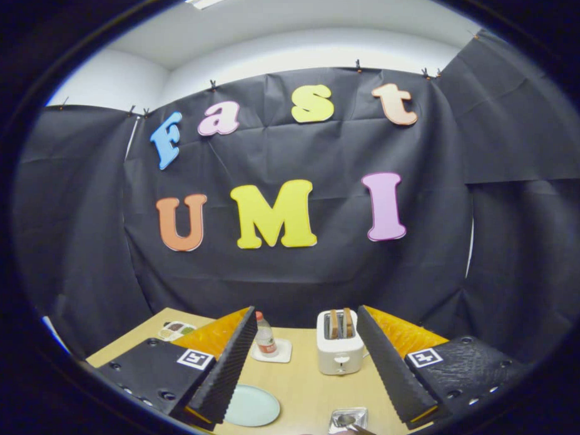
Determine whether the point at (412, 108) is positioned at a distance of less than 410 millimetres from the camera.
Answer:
no
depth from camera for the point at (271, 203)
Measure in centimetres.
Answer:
84.2 centimetres
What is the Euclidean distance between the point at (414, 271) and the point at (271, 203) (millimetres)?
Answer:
705 millimetres
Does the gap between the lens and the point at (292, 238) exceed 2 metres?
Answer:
no
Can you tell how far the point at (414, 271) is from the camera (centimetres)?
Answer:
71.6 centimetres
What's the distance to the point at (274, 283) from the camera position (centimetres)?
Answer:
82.3 centimetres
